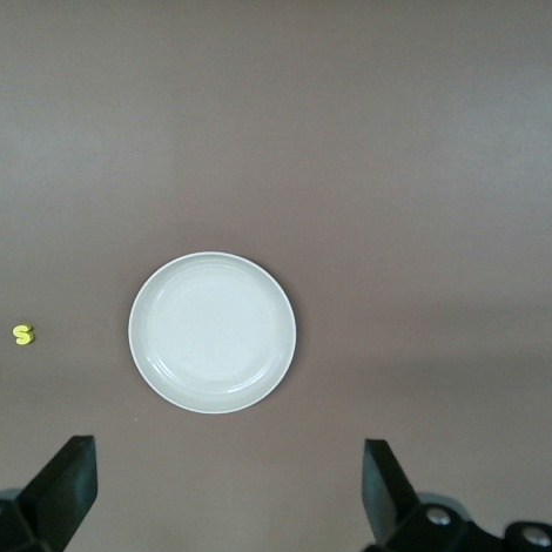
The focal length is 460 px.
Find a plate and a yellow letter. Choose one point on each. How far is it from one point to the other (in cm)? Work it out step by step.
Plate: pixel (211, 334), depth ≈ 55.7 cm
Yellow letter: pixel (21, 331), depth ≈ 56.1 cm
Gap across the image ≈ 23.7 cm
Depth gap = 56.1 − 55.7 = 0.4 cm
Distance = √(gap across the image² + depth gap²) = √(23.7² + 0.4²) = 23.7 cm
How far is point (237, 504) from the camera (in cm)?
60.2
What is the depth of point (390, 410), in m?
0.577
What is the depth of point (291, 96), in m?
0.517
